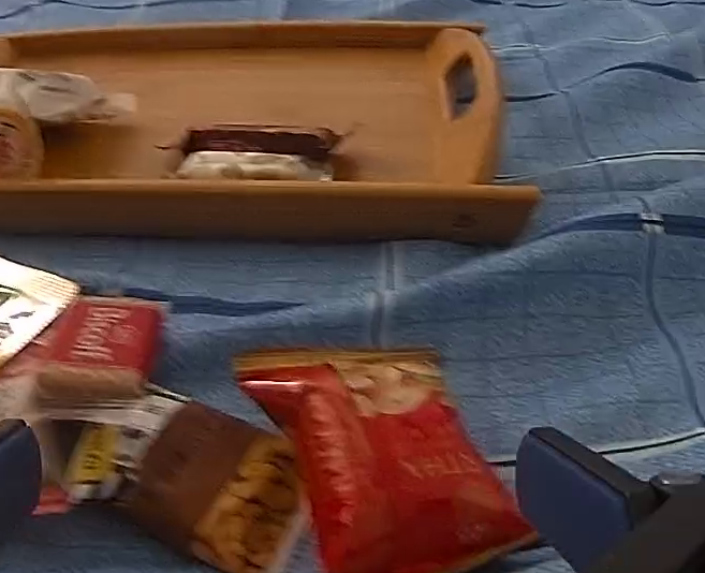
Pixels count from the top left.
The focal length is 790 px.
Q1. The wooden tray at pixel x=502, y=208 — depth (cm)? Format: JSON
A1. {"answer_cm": 31.9}

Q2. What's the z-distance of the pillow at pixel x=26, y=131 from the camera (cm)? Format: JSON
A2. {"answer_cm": null}

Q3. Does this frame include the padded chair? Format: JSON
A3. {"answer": false}

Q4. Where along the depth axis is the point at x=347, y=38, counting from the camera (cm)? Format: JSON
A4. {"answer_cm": 52.2}

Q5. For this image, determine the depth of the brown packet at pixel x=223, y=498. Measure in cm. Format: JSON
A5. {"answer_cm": 20.5}

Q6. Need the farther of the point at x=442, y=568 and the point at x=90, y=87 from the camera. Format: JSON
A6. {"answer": "point at x=90, y=87"}

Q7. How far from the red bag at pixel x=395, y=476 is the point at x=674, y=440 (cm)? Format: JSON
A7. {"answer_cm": 10.1}

